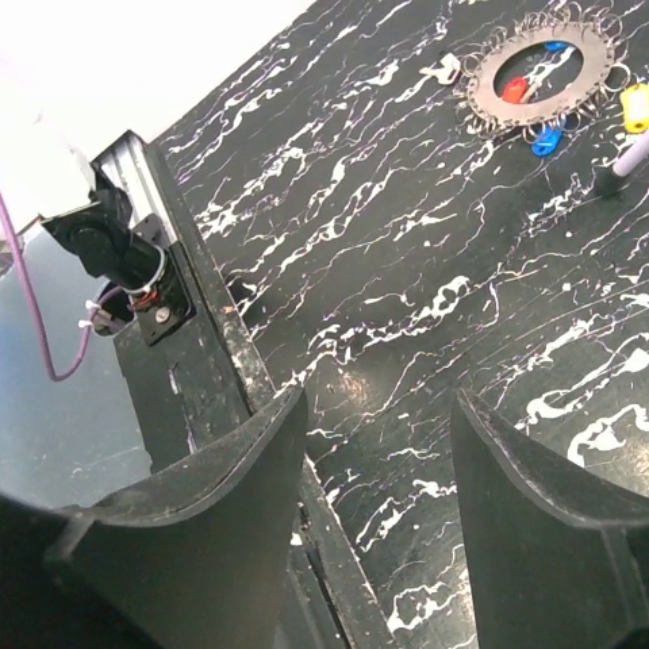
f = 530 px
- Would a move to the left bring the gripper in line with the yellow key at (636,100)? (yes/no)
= no
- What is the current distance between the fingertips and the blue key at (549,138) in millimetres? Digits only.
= 411
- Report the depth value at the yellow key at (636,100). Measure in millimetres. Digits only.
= 458
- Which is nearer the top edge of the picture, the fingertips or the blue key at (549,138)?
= the blue key at (549,138)
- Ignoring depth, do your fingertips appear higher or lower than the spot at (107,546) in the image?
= higher
